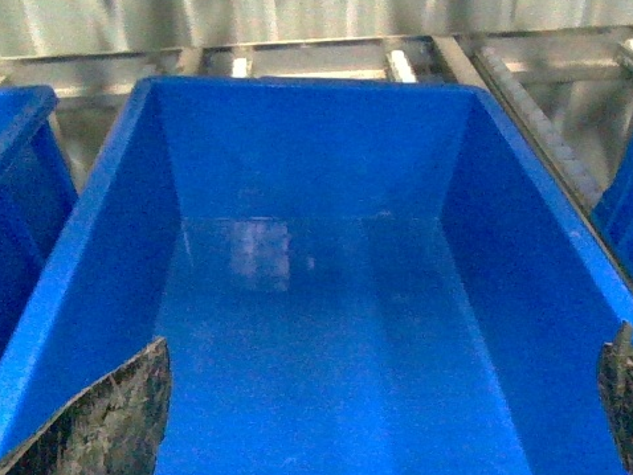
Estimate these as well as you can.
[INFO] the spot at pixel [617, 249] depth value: 52.8 cm
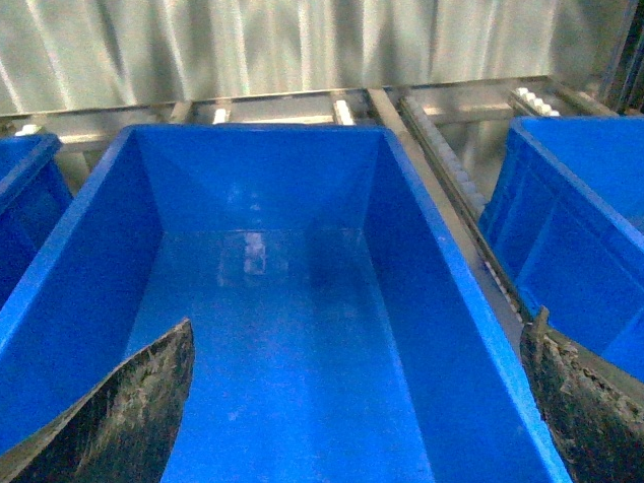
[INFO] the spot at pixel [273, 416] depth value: 40.6 cm
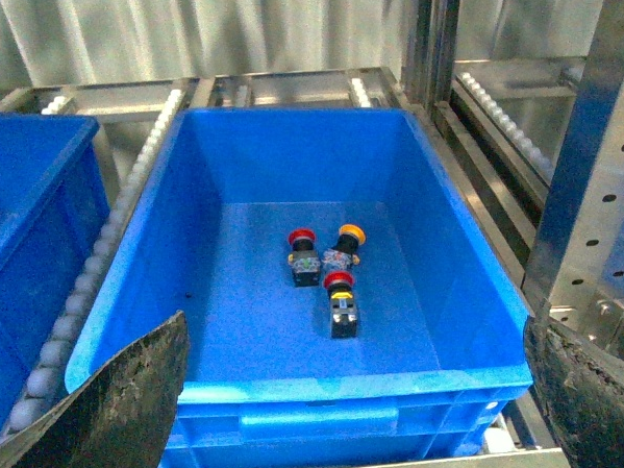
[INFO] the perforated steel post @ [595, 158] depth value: 35.1 cm
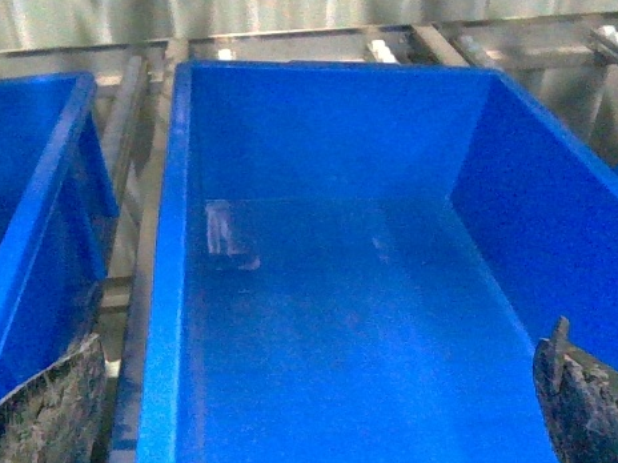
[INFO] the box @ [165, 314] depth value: 27.9 cm
